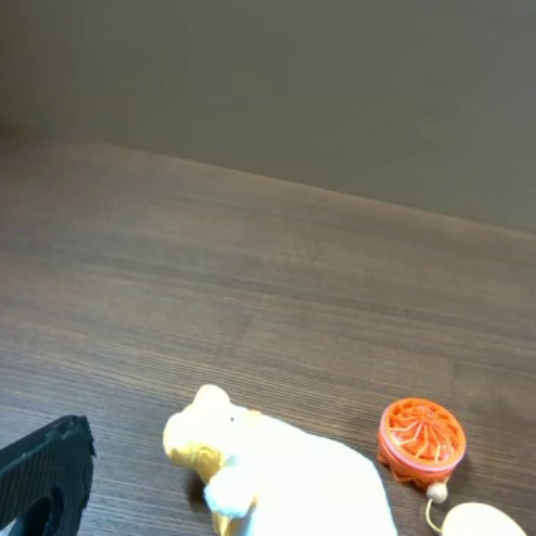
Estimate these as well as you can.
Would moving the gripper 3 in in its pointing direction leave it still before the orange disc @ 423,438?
Yes

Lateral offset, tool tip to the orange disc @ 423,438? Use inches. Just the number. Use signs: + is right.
2.3

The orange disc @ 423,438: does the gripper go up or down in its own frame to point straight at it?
down

